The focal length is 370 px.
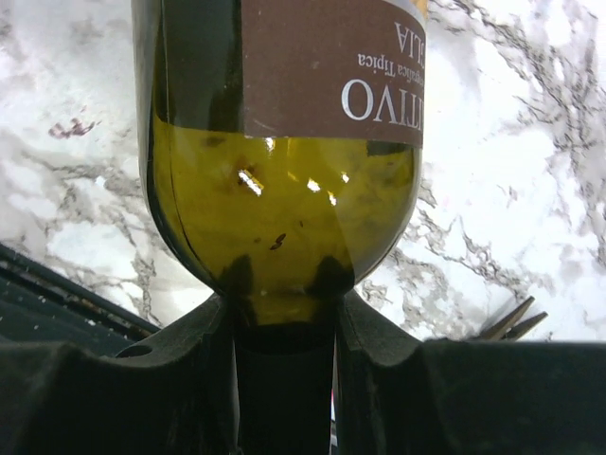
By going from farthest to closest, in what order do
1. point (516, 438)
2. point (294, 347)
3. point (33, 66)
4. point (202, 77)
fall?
point (33, 66) > point (294, 347) > point (202, 77) > point (516, 438)

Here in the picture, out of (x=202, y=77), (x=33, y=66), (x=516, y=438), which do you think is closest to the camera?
(x=516, y=438)

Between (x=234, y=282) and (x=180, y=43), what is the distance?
0.170 feet

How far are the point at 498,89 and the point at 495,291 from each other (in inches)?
6.83

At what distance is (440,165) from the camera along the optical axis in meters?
0.274

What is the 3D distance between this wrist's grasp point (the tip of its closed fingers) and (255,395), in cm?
5.6

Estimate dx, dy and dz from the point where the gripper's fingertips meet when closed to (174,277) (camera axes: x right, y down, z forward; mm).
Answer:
(-89, 15, 120)

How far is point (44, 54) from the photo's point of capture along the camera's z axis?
8.01 inches

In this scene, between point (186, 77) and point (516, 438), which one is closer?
point (516, 438)

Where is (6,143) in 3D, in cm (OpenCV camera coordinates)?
(-17.7, -5.1, 21.7)

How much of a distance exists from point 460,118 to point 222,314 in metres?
0.230

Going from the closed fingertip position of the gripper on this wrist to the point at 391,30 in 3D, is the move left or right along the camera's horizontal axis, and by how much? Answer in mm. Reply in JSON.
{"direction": "right", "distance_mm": 22}

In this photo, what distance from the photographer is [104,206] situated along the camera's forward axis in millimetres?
241

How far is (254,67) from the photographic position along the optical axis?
65mm

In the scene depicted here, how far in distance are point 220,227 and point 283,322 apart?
2.9 cm

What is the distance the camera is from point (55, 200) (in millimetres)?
234

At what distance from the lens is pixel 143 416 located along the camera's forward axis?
6.3 centimetres

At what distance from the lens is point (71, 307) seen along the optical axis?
0.263 m

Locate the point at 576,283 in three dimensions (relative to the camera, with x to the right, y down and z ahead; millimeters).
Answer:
(256, 51, 347)

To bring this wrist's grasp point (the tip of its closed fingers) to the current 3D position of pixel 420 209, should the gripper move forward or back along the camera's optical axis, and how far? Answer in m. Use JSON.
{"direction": "forward", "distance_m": 0.135}

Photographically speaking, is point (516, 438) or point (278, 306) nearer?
point (516, 438)

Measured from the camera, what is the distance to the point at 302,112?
6.6 cm

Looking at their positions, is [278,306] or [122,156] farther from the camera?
[122,156]

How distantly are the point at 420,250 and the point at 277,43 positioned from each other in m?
0.260

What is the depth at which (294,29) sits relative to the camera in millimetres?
63

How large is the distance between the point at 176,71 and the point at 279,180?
0.029m

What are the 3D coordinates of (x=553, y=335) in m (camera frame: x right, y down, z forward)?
(0.249, 0.105, 0.368)
